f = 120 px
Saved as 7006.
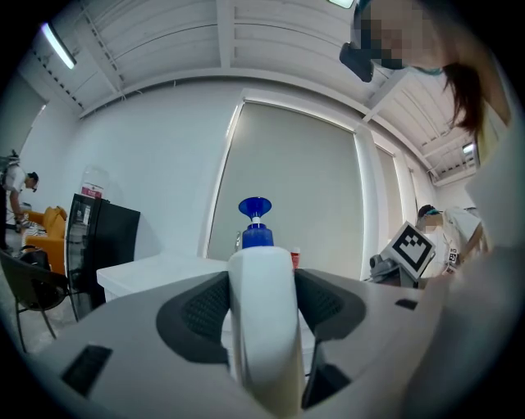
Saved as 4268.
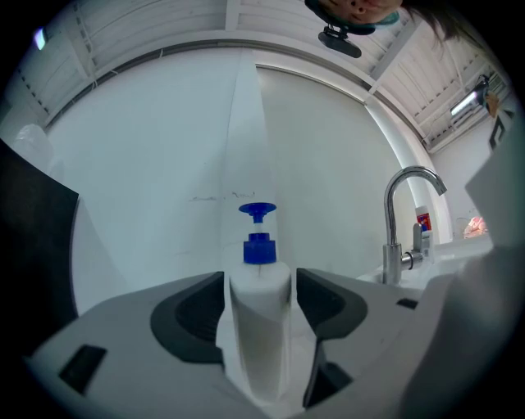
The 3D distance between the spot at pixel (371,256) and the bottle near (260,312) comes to 60.0cm.
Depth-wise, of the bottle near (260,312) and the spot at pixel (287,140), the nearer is the bottle near (260,312).
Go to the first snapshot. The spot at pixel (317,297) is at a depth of 6.4cm.
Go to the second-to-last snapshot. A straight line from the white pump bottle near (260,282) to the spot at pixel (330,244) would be 118.0cm long.
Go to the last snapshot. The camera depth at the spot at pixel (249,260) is 9.3cm.
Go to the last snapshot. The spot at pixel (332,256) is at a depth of 38.4cm.
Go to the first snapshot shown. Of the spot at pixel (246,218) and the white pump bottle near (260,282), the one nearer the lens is the white pump bottle near (260,282).
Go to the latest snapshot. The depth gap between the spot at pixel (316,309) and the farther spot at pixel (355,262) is 33.1cm.
